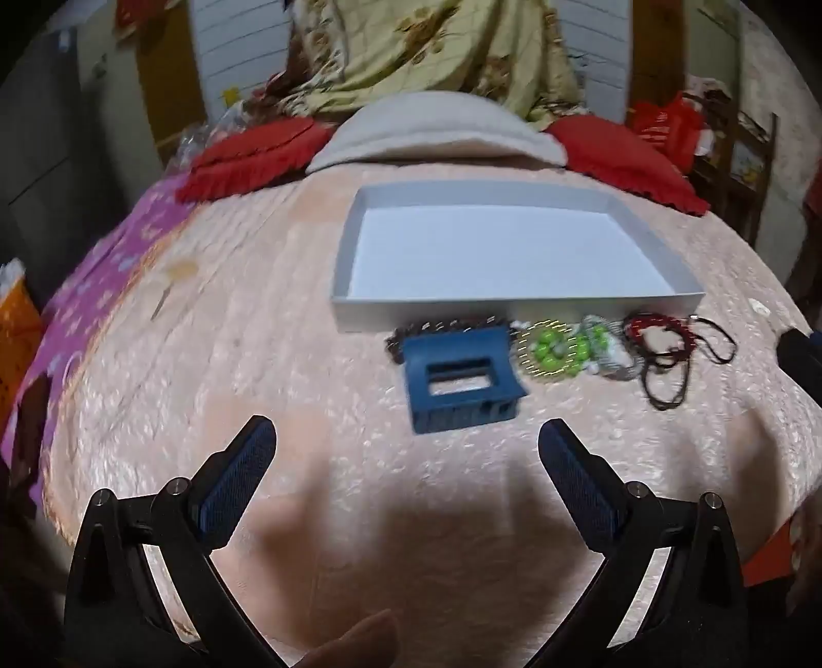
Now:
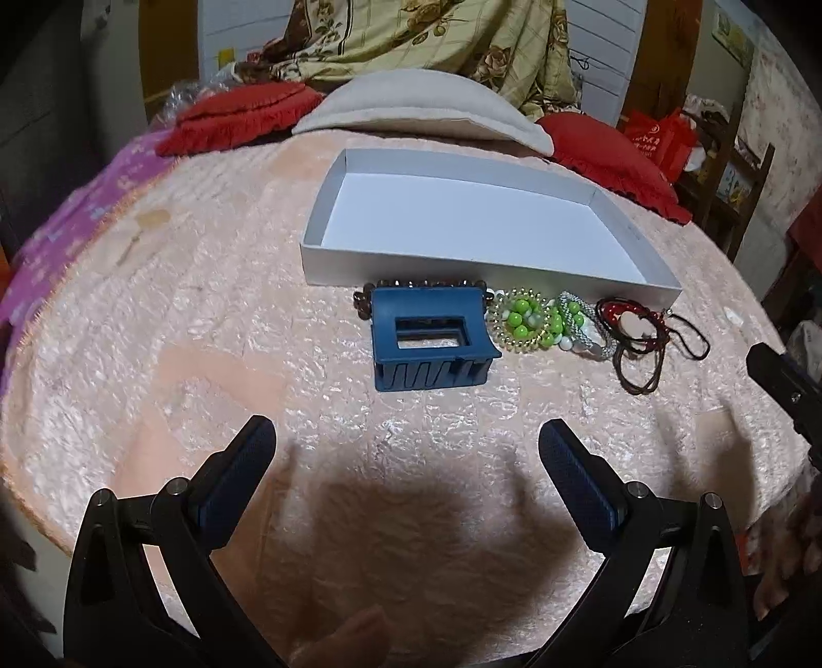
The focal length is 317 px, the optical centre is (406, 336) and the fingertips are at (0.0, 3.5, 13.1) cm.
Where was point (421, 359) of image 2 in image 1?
[453, 404]
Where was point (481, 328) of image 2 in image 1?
[508, 366]
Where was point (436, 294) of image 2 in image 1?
[464, 337]
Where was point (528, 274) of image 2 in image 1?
[552, 304]
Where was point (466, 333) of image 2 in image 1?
[494, 372]
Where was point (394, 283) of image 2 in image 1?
[423, 326]
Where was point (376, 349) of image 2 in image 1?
[411, 396]
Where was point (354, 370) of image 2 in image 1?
[392, 415]
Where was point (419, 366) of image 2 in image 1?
[452, 410]
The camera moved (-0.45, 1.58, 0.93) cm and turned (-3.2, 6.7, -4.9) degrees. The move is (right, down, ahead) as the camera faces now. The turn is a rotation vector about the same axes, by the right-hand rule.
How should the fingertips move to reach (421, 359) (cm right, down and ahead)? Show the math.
Same point in image 1: (453, 404)
Lens distortion: too large to triangulate
Estimated depth ≈ 14.6 cm
Right of the camera = (x - centre x) · depth / focal length = (421 - 406) · 14.6 / 317 = 0.7 cm
Down from the camera = (y - centre y) · depth / focal length = (359 - 336) · 14.6 / 317 = 1.1 cm
From the fingertips = (right, down, depth) - fingertips = (0.7, 1.1, 14.6) - (0.0, 3.5, 13.1) = (0.7, -2.4, 1.5) cm
Would the fingertips close on that exact spot? no
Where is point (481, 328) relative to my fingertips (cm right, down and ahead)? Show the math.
Same point in image 1: (508, 366)
Lens distortion: too large to triangulate
Estimated depth ≈ 17.0 cm
Right of the camera = (x - centre x) · depth / focal length = (481 - 406) · 17.0 / 317 = 4.0 cm
Down from the camera = (y - centre y) · depth / focal length = (328 - 336) · 17.0 / 317 = -0.4 cm
From the fingertips = (right, down, depth) - fingertips = (4.0, -0.4, 17.0) - (0.0, 3.5, 13.1) = (4.0, -3.9, 3.9) cm
Would the fingertips close on that exact spot? no
